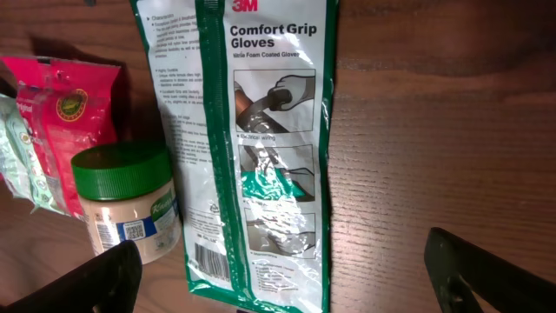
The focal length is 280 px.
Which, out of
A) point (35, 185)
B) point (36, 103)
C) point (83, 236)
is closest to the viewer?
point (36, 103)

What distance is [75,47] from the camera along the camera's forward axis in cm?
23.8

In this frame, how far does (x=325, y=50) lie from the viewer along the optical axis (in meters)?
0.161

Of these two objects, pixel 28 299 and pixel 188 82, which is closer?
pixel 28 299

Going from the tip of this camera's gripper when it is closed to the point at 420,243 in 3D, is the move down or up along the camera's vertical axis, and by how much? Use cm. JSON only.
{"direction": "down", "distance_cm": 2.4}

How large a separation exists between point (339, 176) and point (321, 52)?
0.267 feet

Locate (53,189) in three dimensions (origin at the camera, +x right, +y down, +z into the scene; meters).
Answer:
(-0.214, 0.033, 0.269)

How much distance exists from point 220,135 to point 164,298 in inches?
9.12

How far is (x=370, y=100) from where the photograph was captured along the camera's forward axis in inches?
6.62

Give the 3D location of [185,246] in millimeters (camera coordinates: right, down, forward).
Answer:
(-83, 85, 260)

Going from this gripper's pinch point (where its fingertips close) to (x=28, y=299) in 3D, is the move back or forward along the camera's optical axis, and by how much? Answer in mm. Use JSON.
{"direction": "back", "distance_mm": 33}

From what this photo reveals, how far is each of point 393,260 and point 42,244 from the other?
1.439ft

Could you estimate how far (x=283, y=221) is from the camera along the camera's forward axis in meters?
0.200

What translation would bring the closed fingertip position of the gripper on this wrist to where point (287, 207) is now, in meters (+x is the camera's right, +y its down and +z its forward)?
(0.009, 0.001, 0.100)

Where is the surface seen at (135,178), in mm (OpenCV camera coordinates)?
(-95, 16, 191)

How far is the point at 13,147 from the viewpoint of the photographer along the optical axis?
277 mm

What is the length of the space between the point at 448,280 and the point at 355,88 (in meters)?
0.115

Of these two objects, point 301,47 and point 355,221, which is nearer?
point 301,47

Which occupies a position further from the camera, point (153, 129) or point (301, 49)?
point (153, 129)

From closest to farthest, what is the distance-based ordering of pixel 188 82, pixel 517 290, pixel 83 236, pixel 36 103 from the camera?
pixel 517 290 < pixel 188 82 < pixel 36 103 < pixel 83 236

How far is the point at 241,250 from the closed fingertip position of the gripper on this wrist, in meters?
0.139

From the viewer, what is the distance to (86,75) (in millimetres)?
223

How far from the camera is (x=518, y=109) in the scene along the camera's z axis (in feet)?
0.472

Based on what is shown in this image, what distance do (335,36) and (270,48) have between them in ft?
0.125

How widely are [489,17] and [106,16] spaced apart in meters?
0.251

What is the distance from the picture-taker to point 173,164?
0.748 ft

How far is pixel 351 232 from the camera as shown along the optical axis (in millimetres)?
202
